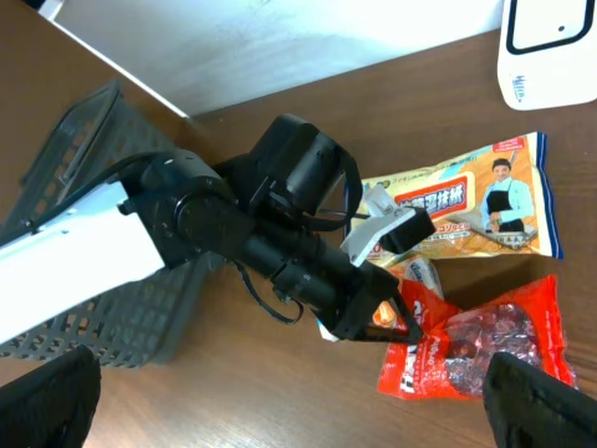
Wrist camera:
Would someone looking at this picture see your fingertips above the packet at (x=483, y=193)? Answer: Nope.
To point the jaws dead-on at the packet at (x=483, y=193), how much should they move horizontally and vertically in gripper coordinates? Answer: To line the gripper up with the packet at (x=483, y=193) in its own frame, it should move 190mm right and 68mm down.
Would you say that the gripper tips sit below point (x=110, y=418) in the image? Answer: Nope.
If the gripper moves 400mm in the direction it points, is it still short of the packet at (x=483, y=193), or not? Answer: nope
